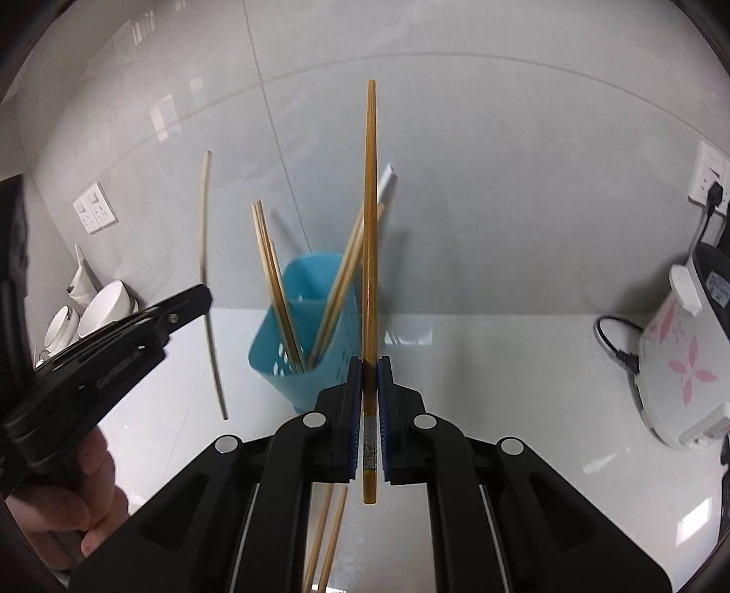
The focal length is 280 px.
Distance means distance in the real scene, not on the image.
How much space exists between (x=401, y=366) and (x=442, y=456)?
1.002ft

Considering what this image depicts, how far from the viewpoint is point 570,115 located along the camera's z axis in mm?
171

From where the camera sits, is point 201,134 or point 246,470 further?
point 201,134

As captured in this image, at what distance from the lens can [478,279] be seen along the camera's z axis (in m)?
0.344

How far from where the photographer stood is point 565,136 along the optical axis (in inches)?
7.42

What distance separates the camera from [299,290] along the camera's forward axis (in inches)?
13.32

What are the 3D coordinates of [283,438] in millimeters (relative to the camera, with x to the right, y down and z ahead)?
(-25, 39, 69)

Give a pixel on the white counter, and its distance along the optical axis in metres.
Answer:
(502, 365), 0.341 metres

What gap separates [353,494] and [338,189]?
0.330 metres

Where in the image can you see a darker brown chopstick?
(371, 219)

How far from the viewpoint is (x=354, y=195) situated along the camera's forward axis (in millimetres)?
281

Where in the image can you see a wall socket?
(710, 180)

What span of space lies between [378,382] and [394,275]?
0.261m

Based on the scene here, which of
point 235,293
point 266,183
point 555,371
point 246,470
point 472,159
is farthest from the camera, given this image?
point 235,293

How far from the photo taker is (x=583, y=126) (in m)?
0.174

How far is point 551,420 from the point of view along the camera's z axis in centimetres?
27.5

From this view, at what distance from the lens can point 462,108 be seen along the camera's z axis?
0.197 metres

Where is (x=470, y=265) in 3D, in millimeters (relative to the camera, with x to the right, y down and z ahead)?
(119, -41, 329)

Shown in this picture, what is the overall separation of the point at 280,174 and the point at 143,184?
241 mm

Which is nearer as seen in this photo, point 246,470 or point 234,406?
point 246,470
